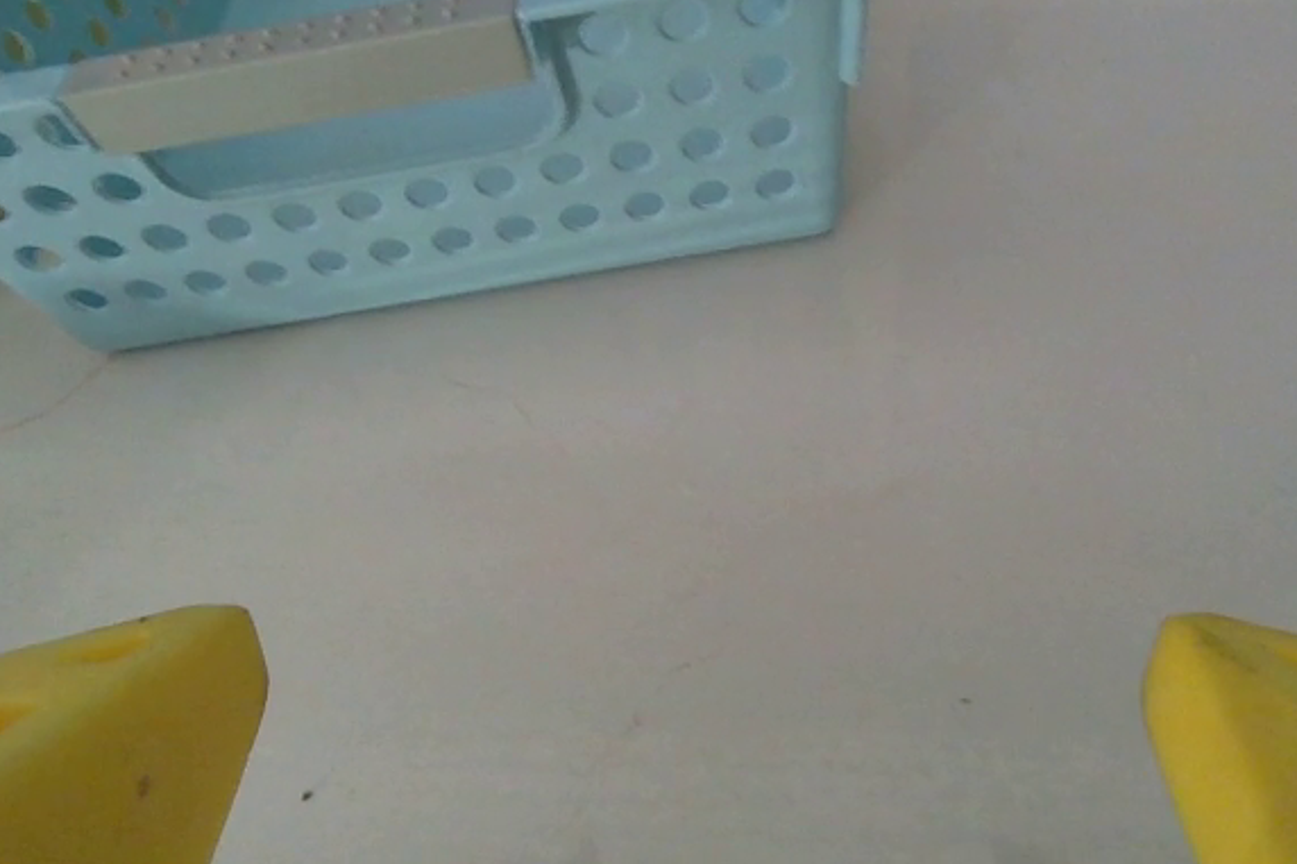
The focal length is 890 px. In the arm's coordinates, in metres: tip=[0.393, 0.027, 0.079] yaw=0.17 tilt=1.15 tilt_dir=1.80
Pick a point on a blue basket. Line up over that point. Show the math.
Blue basket: pixel (468, 223)
Going straight down, the gripper lands at: (751, 792)
Gap right in the image ~ -0.056 m
Gap up in the image ~ 0.109 m
Image right, in the arm's axes = (cos(yaw), sin(yaw)) = (cos(0.17), sin(0.17)) = (0.986, 0.169)
Image up, in the arm's axes = (-sin(yaw), cos(yaw)) = (-0.169, 0.986)
Move = gap right * image right + gap up * image up = -0.056 * (0.986, 0.169) + 0.109 * (-0.169, 0.986) = (-0.074, 0.098) m
New position = tip + move = (0.393, 0.027) + (-0.074, 0.098) = (0.319, 0.125) m
Distance to move = sqrt((-0.074)**2 + 0.098**2) = 0.123 m
Already lined up (within 0.02 m)? 0.123 >= 0.02, so no
